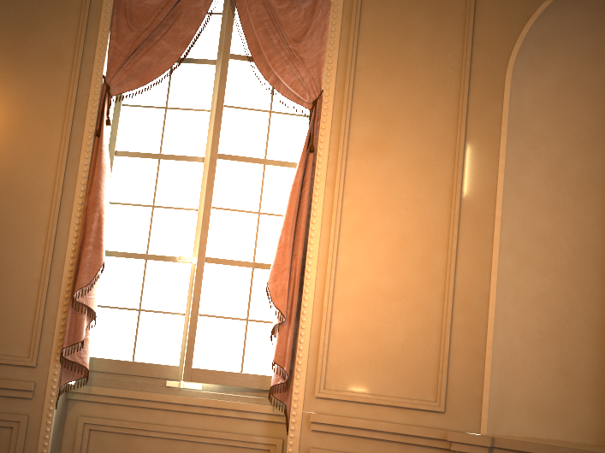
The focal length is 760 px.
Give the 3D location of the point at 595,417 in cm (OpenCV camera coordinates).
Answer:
(144, 94, 370)

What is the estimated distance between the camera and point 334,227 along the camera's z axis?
414 cm

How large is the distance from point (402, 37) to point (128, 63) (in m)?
1.60

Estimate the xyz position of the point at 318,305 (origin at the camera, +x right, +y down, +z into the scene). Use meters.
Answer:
(0.09, 0.43, 4.09)

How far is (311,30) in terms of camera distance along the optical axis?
4421 mm

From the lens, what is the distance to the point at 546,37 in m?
3.98

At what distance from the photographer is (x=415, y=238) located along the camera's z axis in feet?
13.0

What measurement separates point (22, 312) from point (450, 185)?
2.44 m

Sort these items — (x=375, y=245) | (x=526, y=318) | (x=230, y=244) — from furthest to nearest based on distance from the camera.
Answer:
(x=230, y=244) → (x=375, y=245) → (x=526, y=318)

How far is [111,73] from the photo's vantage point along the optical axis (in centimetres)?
450

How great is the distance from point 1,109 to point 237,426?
7.40ft

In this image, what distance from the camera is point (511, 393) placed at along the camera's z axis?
3.71 meters

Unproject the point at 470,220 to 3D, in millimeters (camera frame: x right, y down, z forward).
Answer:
(847, -31, 3847)

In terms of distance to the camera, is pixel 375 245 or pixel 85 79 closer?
pixel 375 245

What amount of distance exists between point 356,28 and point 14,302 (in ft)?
8.07

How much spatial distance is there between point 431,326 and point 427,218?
22.3 inches

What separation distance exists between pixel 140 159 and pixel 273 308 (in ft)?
4.06

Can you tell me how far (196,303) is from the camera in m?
4.32

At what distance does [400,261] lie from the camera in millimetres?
3979

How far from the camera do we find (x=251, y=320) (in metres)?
4.34

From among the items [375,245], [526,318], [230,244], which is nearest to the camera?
[526,318]

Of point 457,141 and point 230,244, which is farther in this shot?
point 230,244

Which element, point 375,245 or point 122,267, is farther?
point 122,267
